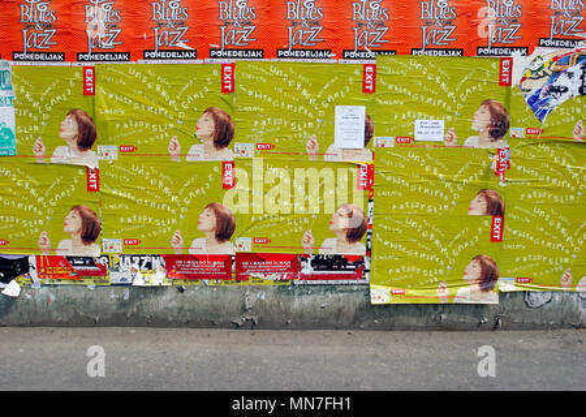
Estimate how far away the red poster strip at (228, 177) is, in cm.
530.1
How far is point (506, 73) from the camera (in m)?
5.199
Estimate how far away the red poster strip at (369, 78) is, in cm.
519.9
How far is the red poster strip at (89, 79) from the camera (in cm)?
521.9
